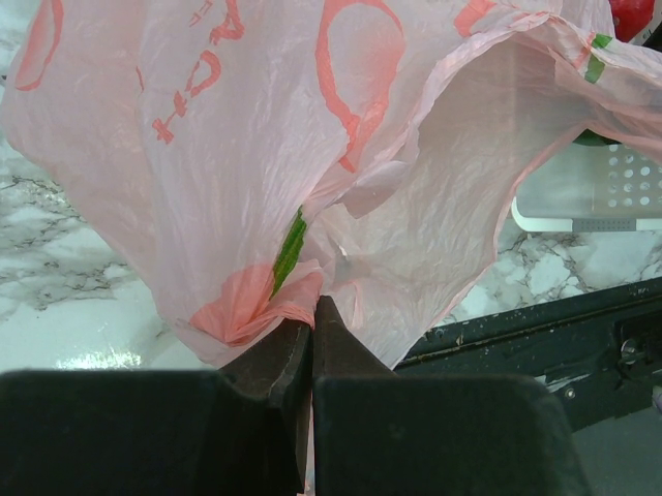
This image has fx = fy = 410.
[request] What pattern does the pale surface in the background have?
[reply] Grey marble-like veining
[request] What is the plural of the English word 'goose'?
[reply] Geese
[request] the depth at the bag seen at column 259, row 145? Use centimeters. Round it.
[reply] 12 centimeters from the camera.
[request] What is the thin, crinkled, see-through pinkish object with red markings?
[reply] It is a plastic bag.
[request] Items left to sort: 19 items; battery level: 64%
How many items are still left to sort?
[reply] There are 19 items left to sort.
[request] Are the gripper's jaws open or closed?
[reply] The gripper's jaws are closed.
